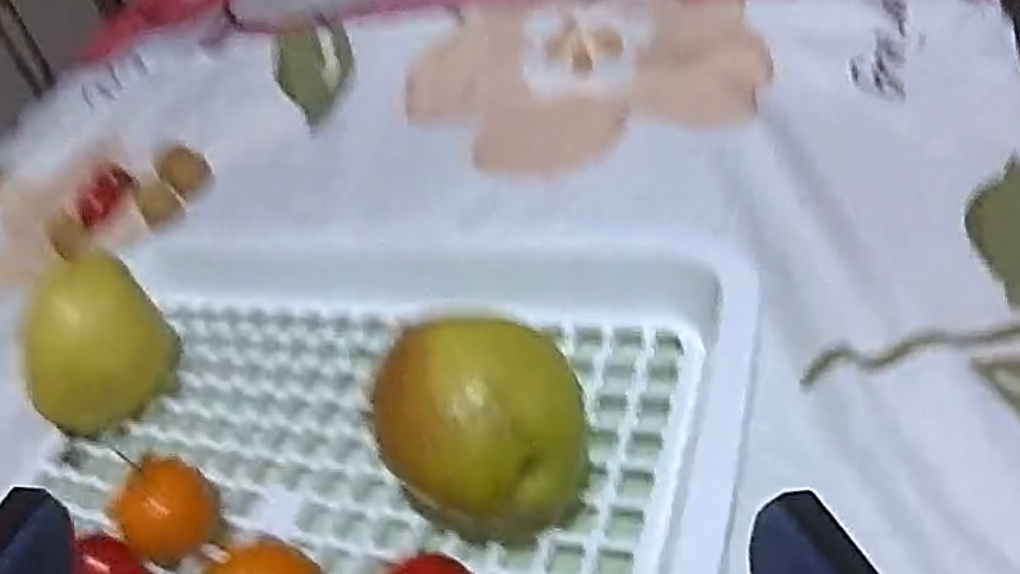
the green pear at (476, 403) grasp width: 6.3 cm
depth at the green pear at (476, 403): 23.7 cm
